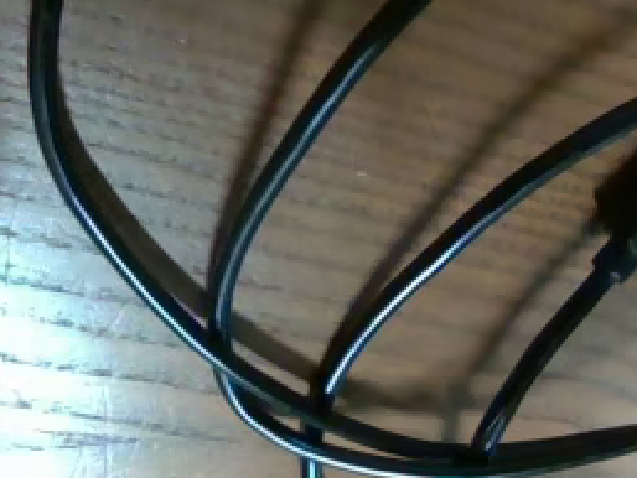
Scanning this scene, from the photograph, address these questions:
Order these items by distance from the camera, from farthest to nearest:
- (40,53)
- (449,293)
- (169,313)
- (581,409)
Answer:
1. (581,409)
2. (449,293)
3. (169,313)
4. (40,53)

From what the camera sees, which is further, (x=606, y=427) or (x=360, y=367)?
(x=606, y=427)

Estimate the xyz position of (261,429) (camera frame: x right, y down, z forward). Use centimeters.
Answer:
(-1.2, 3.8, 16.0)

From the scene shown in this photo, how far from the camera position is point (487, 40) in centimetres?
14.2

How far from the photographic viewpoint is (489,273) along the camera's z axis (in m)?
0.166

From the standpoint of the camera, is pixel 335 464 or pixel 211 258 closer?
pixel 211 258

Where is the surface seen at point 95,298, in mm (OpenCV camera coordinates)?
(-40, 11, 139)

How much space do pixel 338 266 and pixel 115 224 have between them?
43 millimetres

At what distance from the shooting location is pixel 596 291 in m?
0.171

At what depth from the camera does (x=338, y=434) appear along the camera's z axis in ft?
0.554

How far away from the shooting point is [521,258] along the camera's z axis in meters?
0.167

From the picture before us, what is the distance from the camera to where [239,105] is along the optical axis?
13.2 cm

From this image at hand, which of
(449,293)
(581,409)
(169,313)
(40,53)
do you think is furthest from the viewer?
(581,409)

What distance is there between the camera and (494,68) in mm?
145

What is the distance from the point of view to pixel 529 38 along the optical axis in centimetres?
14.5

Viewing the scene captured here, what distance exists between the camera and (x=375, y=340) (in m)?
0.164

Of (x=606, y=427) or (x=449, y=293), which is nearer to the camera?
(x=449, y=293)

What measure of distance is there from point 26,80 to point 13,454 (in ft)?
0.242

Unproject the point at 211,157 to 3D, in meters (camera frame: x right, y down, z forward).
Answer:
(-0.018, -0.014, 0.134)

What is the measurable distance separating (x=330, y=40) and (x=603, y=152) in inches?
2.39

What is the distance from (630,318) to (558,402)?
0.079 feet

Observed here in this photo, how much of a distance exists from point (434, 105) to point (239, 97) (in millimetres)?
35

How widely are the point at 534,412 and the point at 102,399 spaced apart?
0.321 feet
